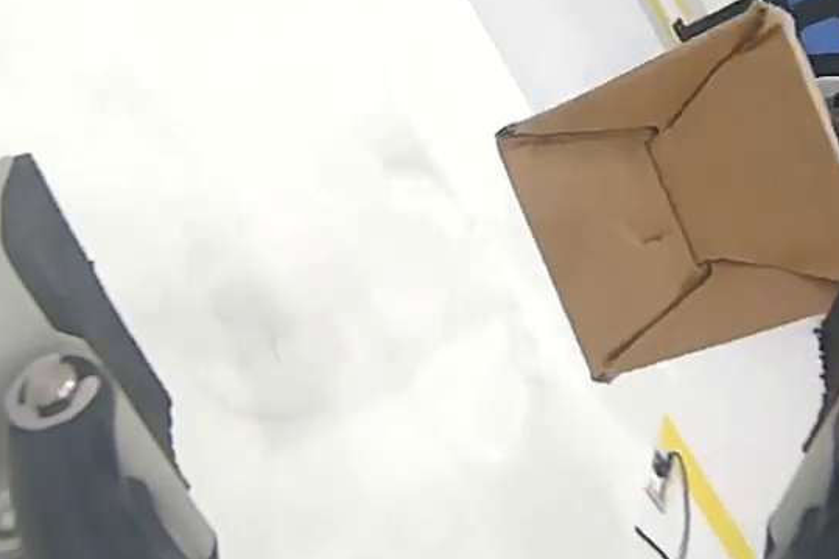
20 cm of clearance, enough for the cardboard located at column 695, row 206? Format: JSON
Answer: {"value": true}
